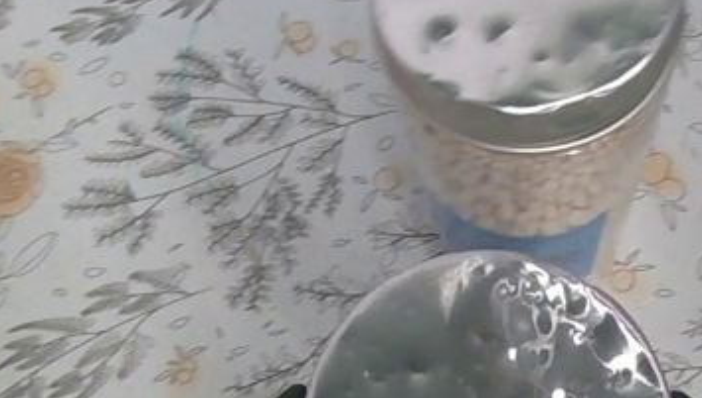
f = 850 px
The picture puts the point at (87, 210) at a depth of 32.5 cm.
A string stretched from the point at (101, 319) to the point at (87, 210) would measure 4.1 cm.
In this image, the depth of the point at (525, 62) is roughly 14.5 cm.
In the real scene, the point at (693, 286) and the point at (327, 311) are separated by 12.4 cm, point to point.
Of the pair the point at (135, 254) and the point at (693, 286), the one farther out is the point at (135, 254).
